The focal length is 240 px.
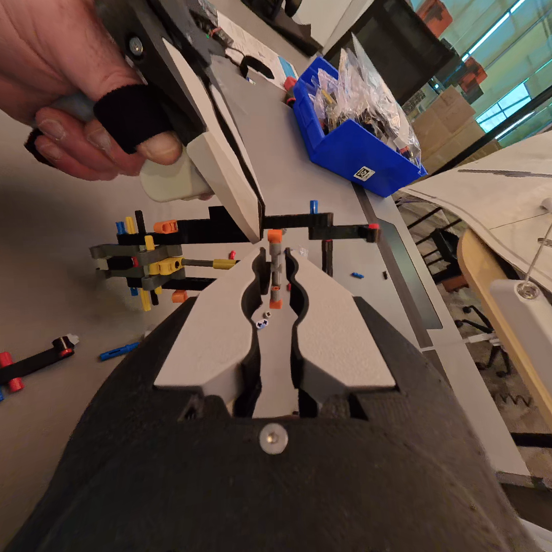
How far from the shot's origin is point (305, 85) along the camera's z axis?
0.514 m

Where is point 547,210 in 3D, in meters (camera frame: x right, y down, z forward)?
(0.220, -0.053, 0.193)

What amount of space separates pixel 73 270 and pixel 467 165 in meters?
0.418

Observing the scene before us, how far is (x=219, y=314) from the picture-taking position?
0.085 meters

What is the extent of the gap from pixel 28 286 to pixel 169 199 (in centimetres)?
11.7

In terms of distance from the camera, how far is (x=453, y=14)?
383.5 centimetres

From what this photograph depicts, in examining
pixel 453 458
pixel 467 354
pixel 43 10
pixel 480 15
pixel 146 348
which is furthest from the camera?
pixel 480 15

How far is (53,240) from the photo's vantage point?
181 mm

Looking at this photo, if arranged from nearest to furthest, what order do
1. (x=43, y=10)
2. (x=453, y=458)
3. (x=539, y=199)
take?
(x=453, y=458) → (x=43, y=10) → (x=539, y=199)

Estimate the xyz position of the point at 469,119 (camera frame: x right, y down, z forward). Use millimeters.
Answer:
(2093, -1694, 2562)

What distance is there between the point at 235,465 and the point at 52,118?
0.188m

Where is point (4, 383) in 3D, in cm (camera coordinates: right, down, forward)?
(-15.1, 5.9, 13.3)

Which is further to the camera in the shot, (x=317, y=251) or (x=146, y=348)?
(x=317, y=251)

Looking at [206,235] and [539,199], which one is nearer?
[206,235]

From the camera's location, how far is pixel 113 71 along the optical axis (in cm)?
10.6

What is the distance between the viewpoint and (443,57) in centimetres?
98.5

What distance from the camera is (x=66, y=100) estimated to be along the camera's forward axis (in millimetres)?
131

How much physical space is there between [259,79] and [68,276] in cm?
61.9

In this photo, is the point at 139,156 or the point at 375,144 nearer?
the point at 139,156

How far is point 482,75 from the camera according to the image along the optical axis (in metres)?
4.209

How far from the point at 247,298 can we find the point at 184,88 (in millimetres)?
98

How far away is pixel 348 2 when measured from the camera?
378.6cm

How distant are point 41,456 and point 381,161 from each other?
0.609 metres
